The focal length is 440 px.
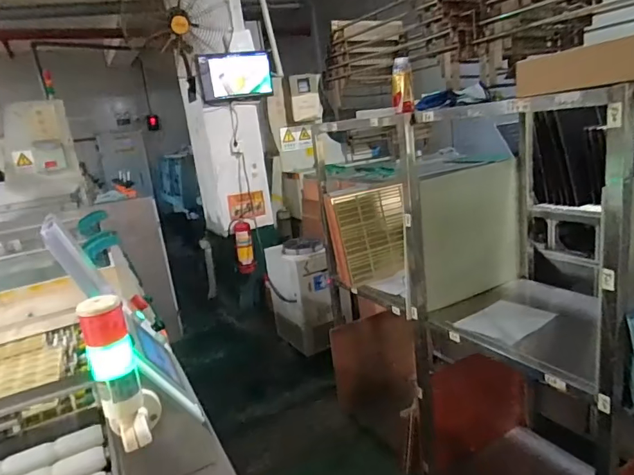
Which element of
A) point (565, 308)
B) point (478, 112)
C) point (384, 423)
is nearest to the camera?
point (478, 112)

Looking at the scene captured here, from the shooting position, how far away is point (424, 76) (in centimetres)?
159.8

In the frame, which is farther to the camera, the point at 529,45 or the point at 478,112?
the point at 529,45

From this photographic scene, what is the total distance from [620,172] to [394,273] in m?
1.25

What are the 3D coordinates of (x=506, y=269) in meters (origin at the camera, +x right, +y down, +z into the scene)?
(0.793, 0.136, 1.861)

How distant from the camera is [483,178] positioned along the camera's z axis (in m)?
1.78

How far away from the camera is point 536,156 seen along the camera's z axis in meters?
1.98

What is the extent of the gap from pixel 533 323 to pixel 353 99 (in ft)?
3.92

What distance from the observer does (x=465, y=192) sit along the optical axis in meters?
1.81

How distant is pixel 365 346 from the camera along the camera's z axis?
93.17 inches

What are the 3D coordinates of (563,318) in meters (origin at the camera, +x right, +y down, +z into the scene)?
(1.004, 0.331, 1.809)

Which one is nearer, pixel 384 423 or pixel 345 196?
pixel 345 196

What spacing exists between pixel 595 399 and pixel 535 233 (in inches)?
39.42

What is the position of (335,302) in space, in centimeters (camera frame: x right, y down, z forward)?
(9.3, 32.7, 224.9)

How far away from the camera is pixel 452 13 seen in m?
1.39

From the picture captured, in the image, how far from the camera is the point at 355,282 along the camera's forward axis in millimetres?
2020

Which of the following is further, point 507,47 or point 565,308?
point 565,308

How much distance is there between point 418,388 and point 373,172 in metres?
1.58

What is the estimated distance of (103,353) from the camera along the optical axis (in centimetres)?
54.7

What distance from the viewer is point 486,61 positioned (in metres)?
1.32

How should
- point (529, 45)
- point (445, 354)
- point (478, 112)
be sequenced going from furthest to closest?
point (445, 354)
point (529, 45)
point (478, 112)

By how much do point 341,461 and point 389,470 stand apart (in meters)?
0.26

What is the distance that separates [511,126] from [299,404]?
5.969 ft
